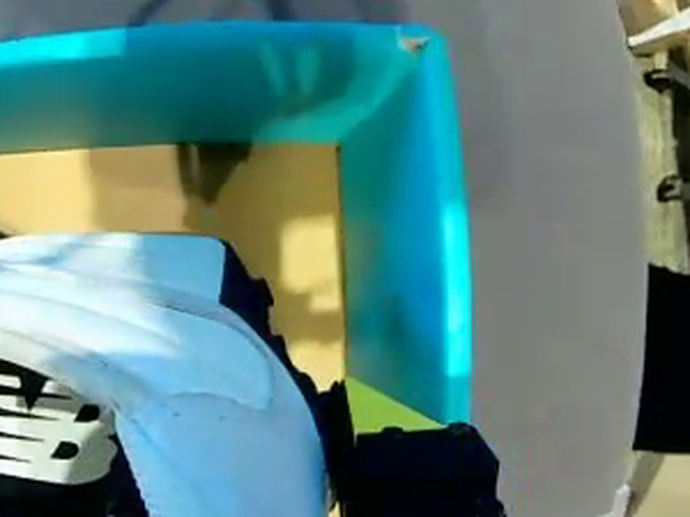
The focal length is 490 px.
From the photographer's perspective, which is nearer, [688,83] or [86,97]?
[86,97]

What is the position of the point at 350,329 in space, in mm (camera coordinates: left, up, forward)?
(-3, -39, 267)

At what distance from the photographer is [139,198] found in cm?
24.5

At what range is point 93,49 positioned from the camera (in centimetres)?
11.2

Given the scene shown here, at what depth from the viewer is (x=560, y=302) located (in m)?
0.310

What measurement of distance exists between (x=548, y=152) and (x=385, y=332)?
0.599 feet

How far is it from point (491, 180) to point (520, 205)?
0.090 ft

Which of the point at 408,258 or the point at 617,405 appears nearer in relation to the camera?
the point at 408,258

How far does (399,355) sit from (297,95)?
106 millimetres

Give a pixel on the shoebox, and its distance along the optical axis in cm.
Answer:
(415, 210), 15.6 cm

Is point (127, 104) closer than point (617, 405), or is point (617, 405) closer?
point (127, 104)

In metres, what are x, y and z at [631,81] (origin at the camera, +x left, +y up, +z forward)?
(-0.228, 0.129, 0.315)

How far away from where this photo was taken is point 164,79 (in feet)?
0.465

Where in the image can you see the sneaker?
(37, 325)

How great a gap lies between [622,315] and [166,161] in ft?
1.085

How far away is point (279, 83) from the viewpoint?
15.8 cm

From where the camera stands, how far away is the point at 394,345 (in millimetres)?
191

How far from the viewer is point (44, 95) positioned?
139mm

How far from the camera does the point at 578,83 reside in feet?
0.993
